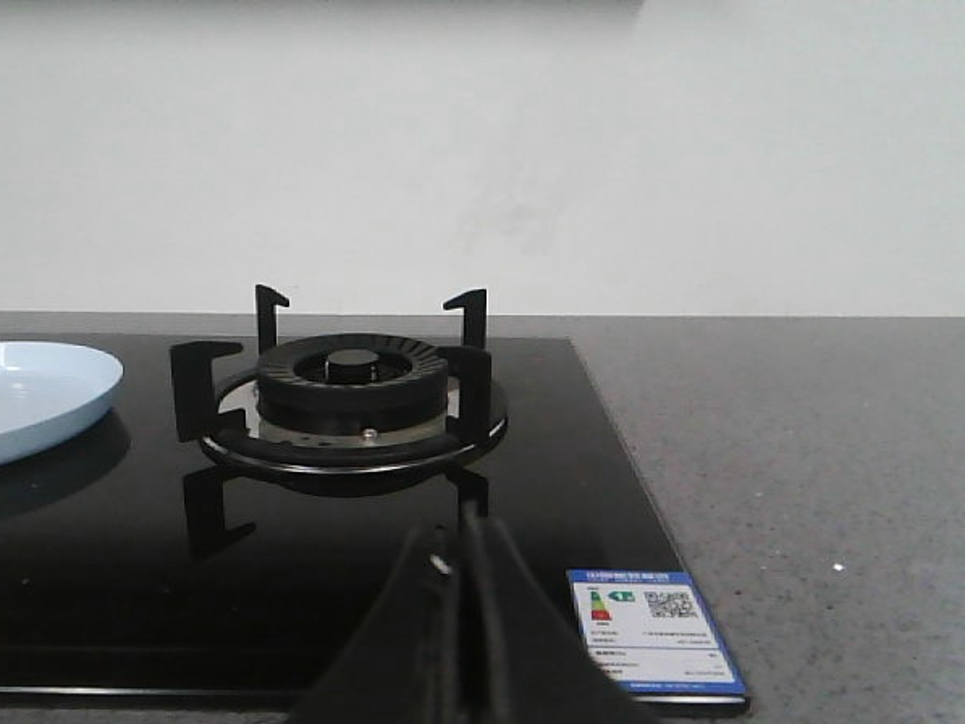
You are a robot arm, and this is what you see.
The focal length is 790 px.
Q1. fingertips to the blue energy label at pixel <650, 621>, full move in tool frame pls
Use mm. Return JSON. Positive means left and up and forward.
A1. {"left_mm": -66, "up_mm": -104, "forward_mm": 127}

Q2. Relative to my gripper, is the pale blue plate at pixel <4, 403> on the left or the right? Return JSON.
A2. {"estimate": "left"}

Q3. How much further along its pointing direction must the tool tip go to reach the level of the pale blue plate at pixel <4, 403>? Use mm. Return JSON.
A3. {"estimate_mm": 332}

